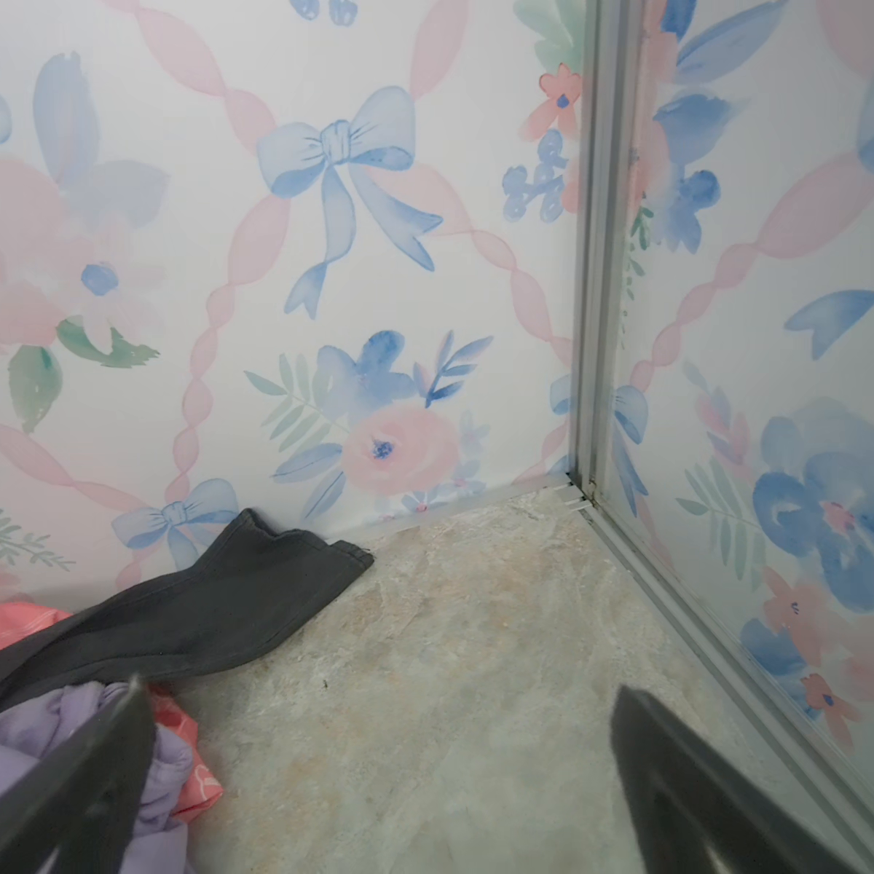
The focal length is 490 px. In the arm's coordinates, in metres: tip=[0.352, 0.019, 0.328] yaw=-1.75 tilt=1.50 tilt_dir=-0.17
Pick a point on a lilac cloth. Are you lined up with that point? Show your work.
Lilac cloth: pixel (23, 733)
Where the gripper would land if it went straight down: below the image
Gap right in the image ≈ -0.281 m
Gap up in the image ≈ 0.138 m
Image right, in the arm's axes = (cos(yaw), sin(yaw)) = (cos(-1.75), sin(-1.75)) = (-0.178, -0.984)
Image up, in the arm's axes = (-sin(yaw), cos(yaw)) = (0.984, -0.178)
Move = gap right · image right + gap up · image up = -0.281 · (-0.178, -0.984) + 0.138 · (0.984, -0.178) = (0.186, 0.252) m
Target = tip + move = (0.352, 0.019) + (0.186, 0.252) = (0.538, 0.271) m
Distance to move = √(0.186² + 0.252²) = 0.313 m
Lined up (within 0.02 m)? 0.313 ≥ 0.02, so no
